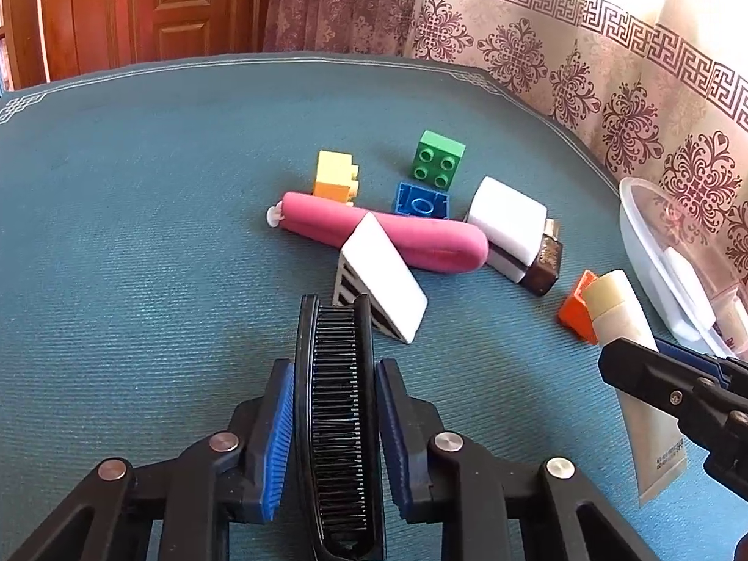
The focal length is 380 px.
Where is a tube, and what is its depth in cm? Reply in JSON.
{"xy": [613, 308], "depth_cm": 12.2}
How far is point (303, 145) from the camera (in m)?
0.281
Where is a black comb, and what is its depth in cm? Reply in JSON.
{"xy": [336, 419], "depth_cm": 10.8}
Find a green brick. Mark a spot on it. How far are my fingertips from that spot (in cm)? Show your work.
Where the fingertips would meet: at (331, 371), depth: about 13.1 cm
Green brick: at (437, 159), depth: about 24.6 cm
Ahead = object depth - fingertip depth = 24.6 - 13.1 = 11.5 cm
Right of the fingertips: about 7.4 cm
Down from the fingertips: about -11.5 cm
Straight-line distance = sqrt(ahead^2 + right^2 + down^2) = sqrt(11.5^2 + 7.4^2 + (-11.5)^2) = 17.9 cm
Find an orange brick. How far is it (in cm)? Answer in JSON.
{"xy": [573, 314], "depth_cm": 17.9}
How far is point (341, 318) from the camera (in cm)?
12.9
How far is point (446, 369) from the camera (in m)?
0.165
